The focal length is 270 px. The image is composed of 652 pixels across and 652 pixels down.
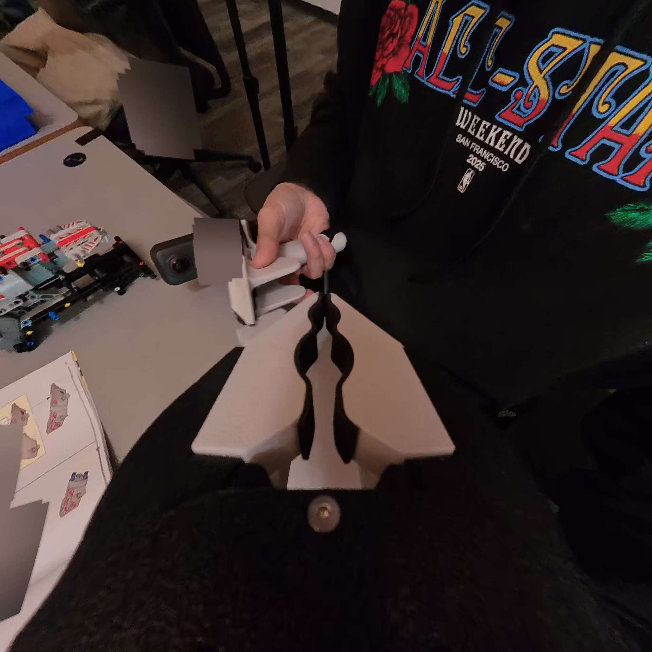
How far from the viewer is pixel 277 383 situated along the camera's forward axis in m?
0.082

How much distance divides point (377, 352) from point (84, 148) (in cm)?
63.8

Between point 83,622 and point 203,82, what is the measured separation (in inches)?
57.94

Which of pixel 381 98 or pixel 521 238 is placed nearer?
pixel 521 238

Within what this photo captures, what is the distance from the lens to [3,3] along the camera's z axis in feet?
4.142

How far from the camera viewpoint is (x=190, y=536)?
4.7cm

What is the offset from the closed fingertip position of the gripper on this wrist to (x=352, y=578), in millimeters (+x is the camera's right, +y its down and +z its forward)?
(4, 54, -110)

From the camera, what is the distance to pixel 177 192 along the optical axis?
146.3 cm

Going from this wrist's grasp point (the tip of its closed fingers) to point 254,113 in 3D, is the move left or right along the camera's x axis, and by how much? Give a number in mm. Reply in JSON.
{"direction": "left", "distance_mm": 249}

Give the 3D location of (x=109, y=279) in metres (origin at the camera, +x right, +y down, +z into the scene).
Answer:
(-0.259, -0.056, 0.327)

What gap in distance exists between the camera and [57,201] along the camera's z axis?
1.343 feet

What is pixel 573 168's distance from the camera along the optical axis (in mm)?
150

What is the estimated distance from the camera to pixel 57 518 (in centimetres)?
23.6

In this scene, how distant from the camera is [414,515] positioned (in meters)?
0.050

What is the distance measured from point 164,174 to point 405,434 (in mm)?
1692

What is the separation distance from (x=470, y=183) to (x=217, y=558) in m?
0.237

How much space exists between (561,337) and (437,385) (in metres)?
0.175

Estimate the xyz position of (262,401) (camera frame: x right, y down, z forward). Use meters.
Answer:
(-0.018, 0.021, 0.077)

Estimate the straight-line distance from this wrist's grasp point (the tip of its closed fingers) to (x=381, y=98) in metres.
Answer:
0.186

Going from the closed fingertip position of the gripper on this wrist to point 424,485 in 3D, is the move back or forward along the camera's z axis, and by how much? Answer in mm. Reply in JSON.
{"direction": "back", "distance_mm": 94}

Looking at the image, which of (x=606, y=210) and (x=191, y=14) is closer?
(x=606, y=210)

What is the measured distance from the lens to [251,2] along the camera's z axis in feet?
8.168

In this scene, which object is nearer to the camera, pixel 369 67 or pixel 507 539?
pixel 507 539

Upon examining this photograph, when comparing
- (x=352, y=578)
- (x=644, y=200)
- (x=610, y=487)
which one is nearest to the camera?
(x=352, y=578)

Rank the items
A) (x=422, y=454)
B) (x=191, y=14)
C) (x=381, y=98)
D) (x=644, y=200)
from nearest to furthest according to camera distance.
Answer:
(x=422, y=454) < (x=644, y=200) < (x=381, y=98) < (x=191, y=14)

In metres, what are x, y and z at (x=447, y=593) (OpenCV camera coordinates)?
(0.018, 0.040, 0.041)

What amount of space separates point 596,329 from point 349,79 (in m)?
0.288
